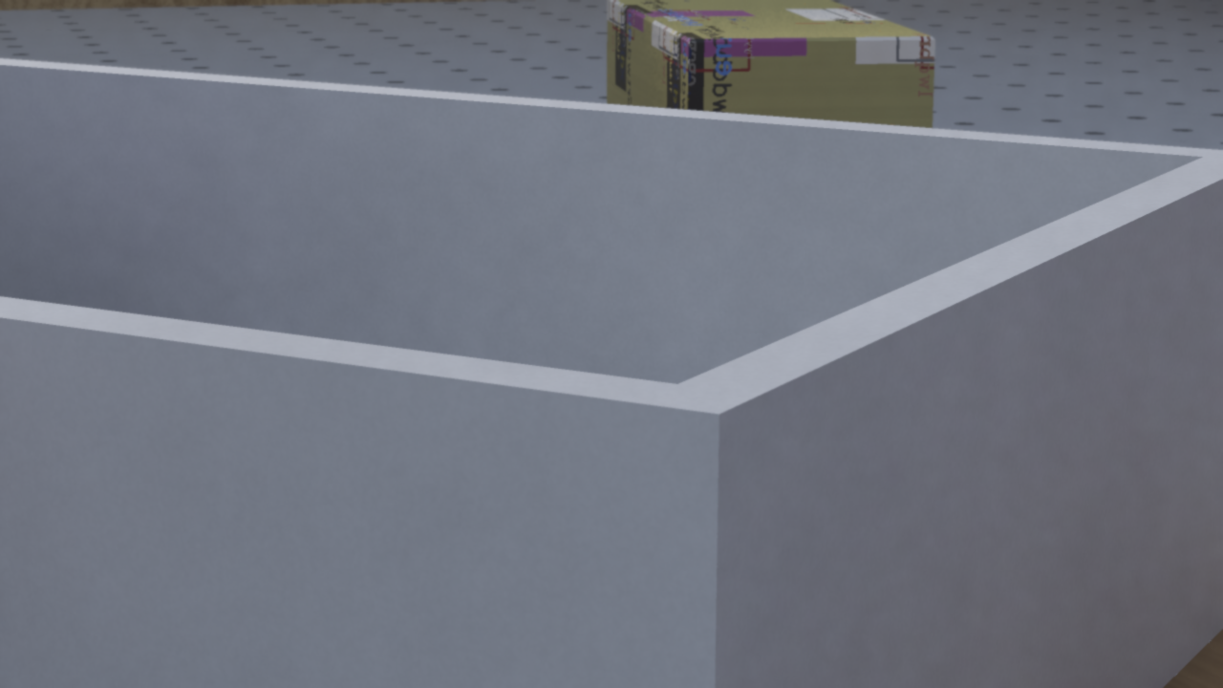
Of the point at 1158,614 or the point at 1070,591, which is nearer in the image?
the point at 1070,591

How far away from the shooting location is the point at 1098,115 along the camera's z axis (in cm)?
105.7

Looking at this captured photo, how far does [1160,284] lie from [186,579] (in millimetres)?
155

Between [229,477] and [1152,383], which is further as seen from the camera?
[1152,383]

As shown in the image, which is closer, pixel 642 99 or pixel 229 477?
pixel 229 477

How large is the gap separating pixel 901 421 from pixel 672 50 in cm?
39.2

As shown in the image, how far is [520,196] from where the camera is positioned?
482 millimetres

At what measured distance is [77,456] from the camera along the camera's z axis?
291 millimetres

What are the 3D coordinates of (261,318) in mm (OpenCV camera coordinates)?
(-68, -5, 515)

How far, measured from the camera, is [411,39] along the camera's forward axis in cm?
132.6

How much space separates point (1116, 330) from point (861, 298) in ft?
0.320

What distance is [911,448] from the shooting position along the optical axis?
0.296 meters

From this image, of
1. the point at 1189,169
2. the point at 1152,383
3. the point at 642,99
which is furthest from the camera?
the point at 642,99

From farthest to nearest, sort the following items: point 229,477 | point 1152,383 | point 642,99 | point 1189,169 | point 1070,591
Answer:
point 642,99 > point 1189,169 > point 1152,383 > point 1070,591 > point 229,477

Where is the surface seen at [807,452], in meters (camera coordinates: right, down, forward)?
(0.020, 0.011, 0.271)

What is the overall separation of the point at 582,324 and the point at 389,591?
0.209 meters

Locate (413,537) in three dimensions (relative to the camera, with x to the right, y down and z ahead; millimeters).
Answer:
(-20, 20, 271)

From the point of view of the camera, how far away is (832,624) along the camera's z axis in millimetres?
282

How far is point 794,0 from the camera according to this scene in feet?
2.506

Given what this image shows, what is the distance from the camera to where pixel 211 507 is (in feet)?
0.929

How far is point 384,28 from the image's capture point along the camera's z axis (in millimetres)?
1383

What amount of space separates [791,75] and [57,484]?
0.391 meters

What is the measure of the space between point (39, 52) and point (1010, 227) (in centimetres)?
89.6
